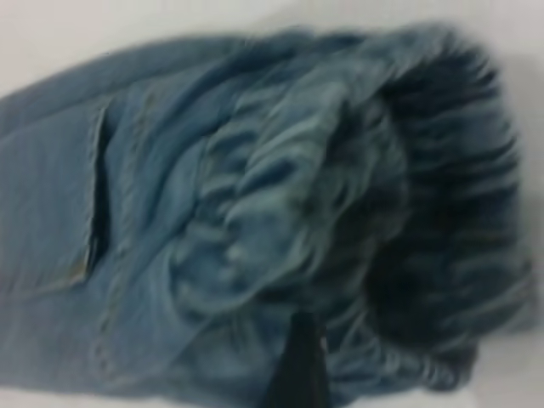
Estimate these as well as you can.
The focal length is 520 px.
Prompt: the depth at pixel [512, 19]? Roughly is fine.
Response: ~15 cm

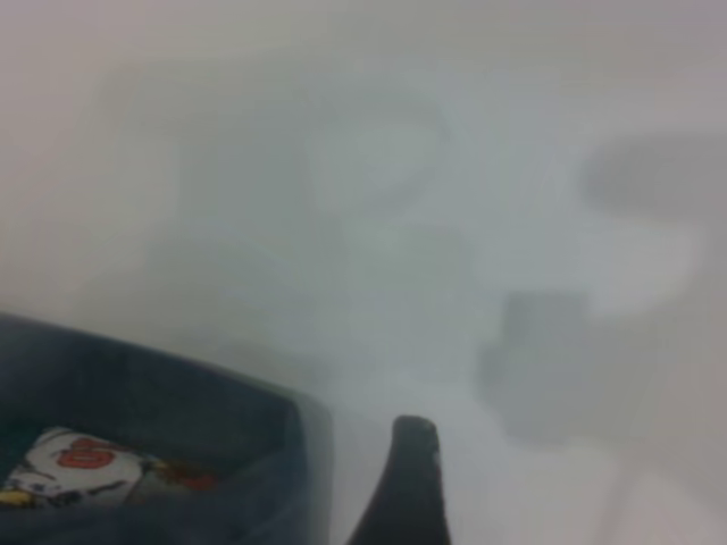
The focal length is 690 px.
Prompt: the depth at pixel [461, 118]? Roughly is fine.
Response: ~25 cm

